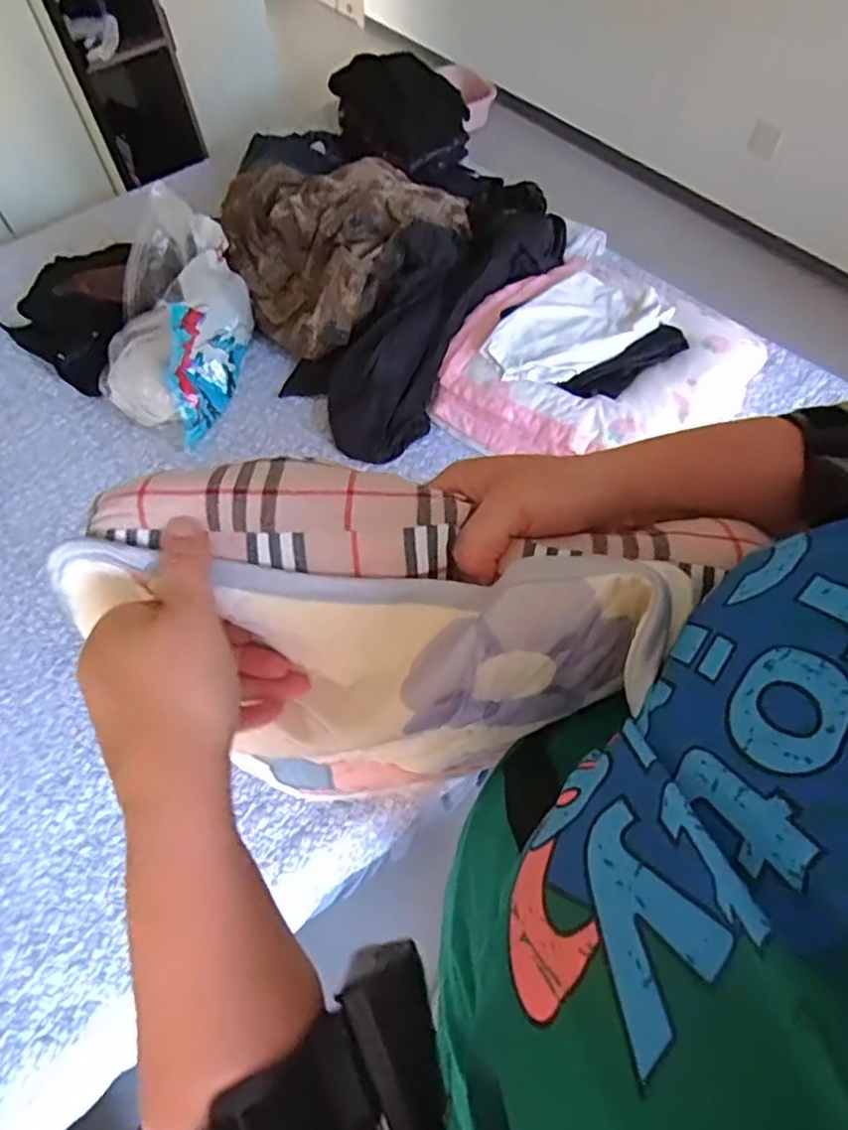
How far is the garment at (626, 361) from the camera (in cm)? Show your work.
Opposite edges: (575, 396), (683, 333)
True size ≈ 22.2 cm
Size in pixels = √((683 - 575)² + (396 - 333)²) = 125 px
Focal length ≈ 660 px
Distance = focal length · true size / size in pixels = 660 · 22.2 / 125 = 117.2 cm
